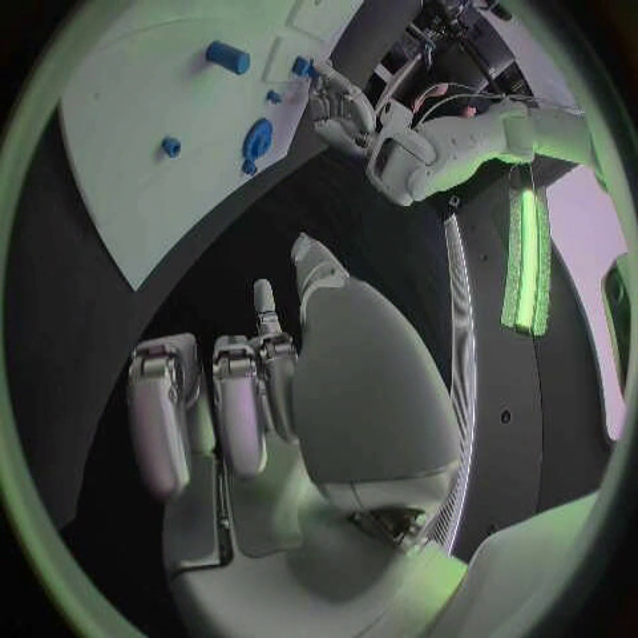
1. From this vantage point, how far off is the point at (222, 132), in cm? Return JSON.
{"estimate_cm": 15.8}
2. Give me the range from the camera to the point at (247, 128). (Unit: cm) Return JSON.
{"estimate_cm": 19.2}
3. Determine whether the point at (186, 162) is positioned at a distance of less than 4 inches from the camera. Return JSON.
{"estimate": false}
